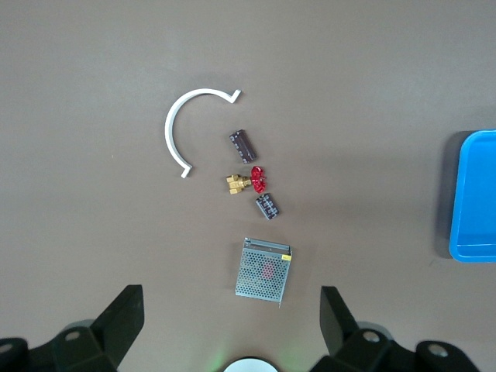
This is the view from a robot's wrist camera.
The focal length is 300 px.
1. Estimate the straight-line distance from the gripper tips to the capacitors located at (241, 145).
About 43.4 centimeters straight-line.
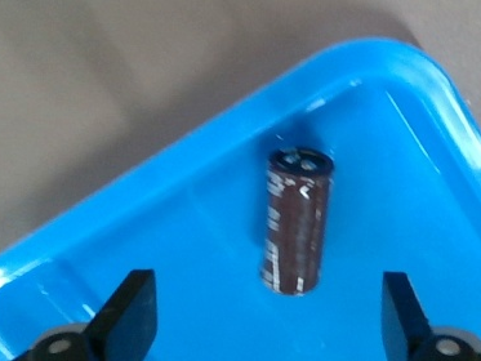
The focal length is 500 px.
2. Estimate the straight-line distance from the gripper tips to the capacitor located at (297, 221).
About 5.2 centimeters straight-line.
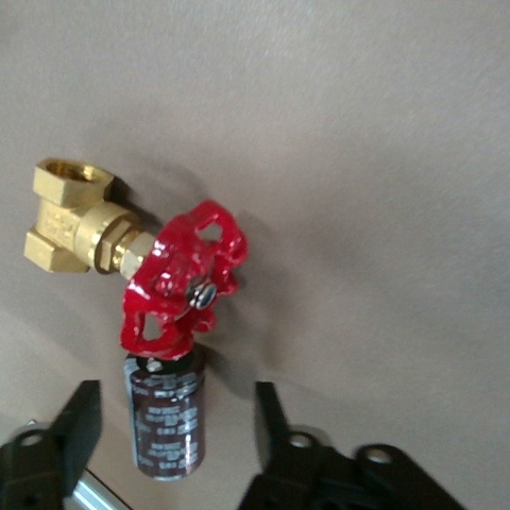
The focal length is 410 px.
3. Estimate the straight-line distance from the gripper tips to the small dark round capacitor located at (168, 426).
About 1.9 centimeters straight-line.
